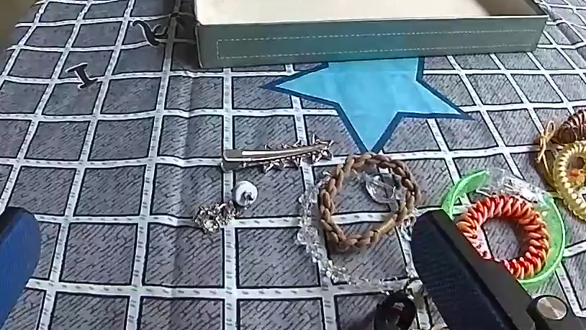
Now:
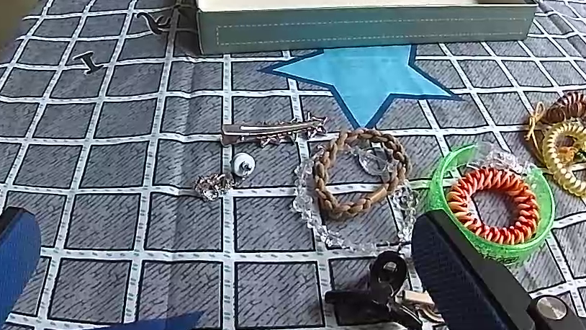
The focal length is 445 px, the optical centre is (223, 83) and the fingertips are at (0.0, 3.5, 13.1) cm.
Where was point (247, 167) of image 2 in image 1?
[249, 197]
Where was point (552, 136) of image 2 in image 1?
[563, 158]
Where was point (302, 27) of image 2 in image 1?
[307, 39]
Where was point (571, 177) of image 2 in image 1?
[582, 202]
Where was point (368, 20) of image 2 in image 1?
[375, 32]
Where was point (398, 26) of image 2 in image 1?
[406, 38]
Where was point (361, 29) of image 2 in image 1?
[368, 42]
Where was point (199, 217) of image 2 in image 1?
[199, 251]
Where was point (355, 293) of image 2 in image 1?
out of view
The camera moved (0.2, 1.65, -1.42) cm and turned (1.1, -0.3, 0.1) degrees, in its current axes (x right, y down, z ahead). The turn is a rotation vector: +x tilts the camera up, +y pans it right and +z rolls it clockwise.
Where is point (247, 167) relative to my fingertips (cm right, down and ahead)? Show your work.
Same point in image 1: (249, 197)
Lens distortion: small
With the camera's turn undone = (249, 197) rotated by (-1.1, 0.3, -0.1) degrees = (252, 206)
Disparity in y = 206 - 167 = 39 px
Pixels from centre = 206 - 83 = 123 px
Depth = (focal length * move down - pixels from centre * move ahead) / disparity = (445 * 1.65 - 123 * (-1.42)) / 39 = (734.25 - (-174.66)) / 39 = 908.91 / 39 = 23.3 cm
Right of the camera = (x - centre x) * depth / focal length = (247 - 223) * 23.3 / 445 = 1.3 cm
Down from the camera = (y - centre y) * depth / focal length = (167 - 83) * 23.3 / 445 = 4.4 cm
From the fingertips = (right, down, depth) - fingertips = (1.3, 4.4, 23.3) - (0.0, 3.5, 13.1) = (1.3, 0.9, 10.2) cm
Between the fingers? no
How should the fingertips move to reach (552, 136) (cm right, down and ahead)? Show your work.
Same point in image 1: (563, 158)
Lens distortion: too large to triangulate
Estimated depth ≈ 22.5 cm
Right of the camera ≈ 20.9 cm
Down from the camera ≈ 3.3 cm
From the fingertips = (right, down, depth) - fingertips = (20.9, 3.3, 22.5) - (0.0, 3.5, 13.1) = (20.9, -0.2, 9.4) cm
Between the fingers? no
